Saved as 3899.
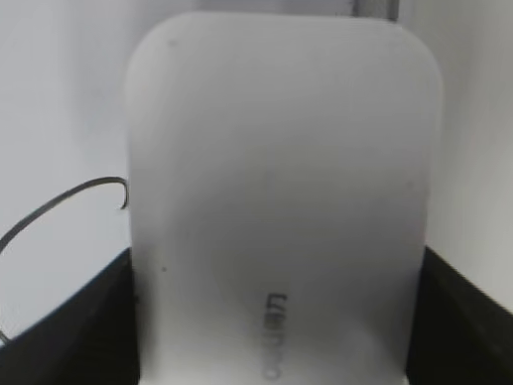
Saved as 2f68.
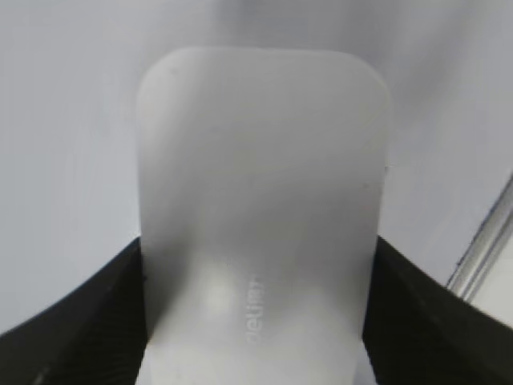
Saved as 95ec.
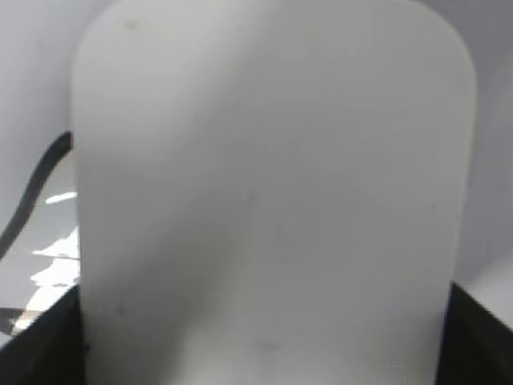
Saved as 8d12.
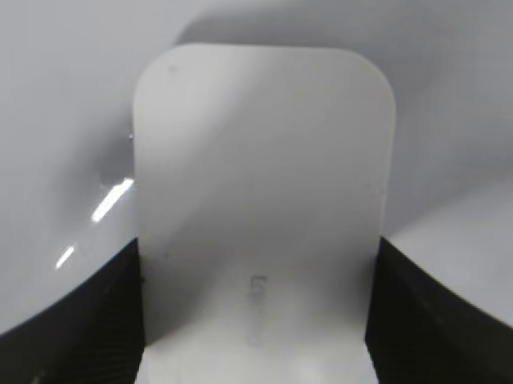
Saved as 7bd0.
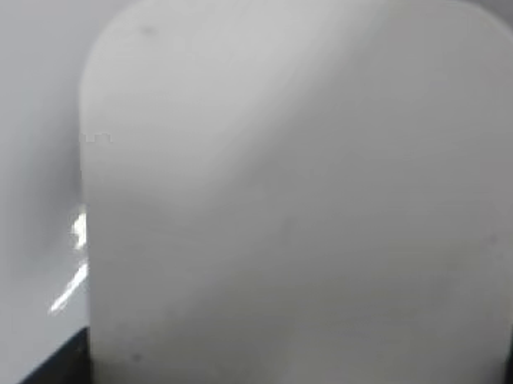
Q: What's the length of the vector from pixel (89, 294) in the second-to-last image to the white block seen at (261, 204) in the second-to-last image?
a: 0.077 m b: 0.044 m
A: b
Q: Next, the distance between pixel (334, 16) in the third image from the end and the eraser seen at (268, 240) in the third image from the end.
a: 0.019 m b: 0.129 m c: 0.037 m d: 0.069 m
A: c
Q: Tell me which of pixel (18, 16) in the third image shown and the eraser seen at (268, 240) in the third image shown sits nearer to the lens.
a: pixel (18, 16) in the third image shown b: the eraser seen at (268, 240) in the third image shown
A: b
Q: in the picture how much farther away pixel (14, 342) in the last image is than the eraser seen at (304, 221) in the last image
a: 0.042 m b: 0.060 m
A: b
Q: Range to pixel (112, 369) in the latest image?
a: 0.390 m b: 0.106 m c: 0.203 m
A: b
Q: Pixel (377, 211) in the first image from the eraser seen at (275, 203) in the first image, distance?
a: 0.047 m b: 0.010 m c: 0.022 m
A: c
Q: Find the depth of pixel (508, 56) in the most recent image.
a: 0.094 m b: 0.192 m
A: a
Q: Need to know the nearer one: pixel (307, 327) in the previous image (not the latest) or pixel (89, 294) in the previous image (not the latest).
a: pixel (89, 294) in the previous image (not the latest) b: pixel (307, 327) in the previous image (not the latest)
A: a
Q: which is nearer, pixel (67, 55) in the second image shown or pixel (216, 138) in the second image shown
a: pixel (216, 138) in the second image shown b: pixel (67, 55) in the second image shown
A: a
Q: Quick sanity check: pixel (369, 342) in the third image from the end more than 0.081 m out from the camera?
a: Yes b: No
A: a
